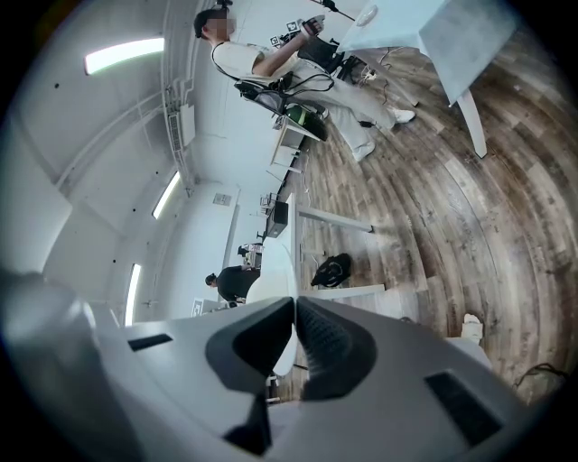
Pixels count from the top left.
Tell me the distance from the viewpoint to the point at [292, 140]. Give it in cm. 312.5 cm.
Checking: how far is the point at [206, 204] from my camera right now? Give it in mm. 3263 mm.
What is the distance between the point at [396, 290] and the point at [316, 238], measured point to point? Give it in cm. 120.4 cm.
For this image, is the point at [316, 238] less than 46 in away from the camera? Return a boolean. False
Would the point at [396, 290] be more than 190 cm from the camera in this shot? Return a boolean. False
